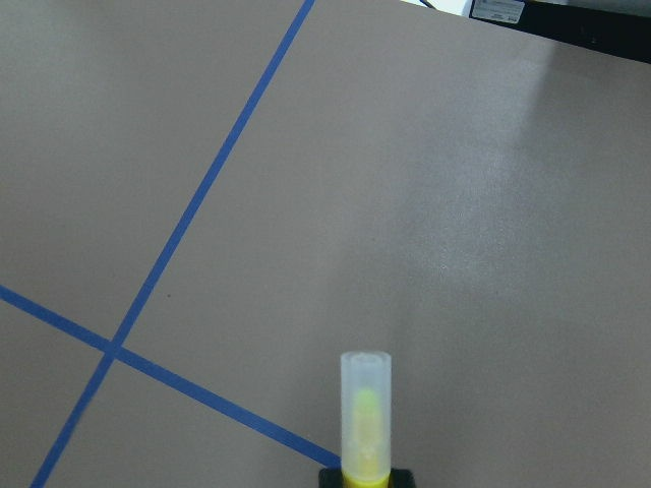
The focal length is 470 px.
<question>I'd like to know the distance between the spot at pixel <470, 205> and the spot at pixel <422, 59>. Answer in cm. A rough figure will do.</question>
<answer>Around 15 cm, point to point.</answer>
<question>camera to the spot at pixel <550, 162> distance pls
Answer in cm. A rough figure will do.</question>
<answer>Somewhere near 39 cm.</answer>
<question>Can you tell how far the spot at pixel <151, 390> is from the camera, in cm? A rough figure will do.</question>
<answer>It's 37 cm away.</answer>
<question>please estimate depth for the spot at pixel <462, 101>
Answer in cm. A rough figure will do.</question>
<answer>The camera is 42 cm from the spot at pixel <462, 101>.</answer>
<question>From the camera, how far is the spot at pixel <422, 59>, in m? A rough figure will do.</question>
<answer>Looks like 0.44 m.</answer>
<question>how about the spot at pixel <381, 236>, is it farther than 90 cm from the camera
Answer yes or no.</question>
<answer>No</answer>
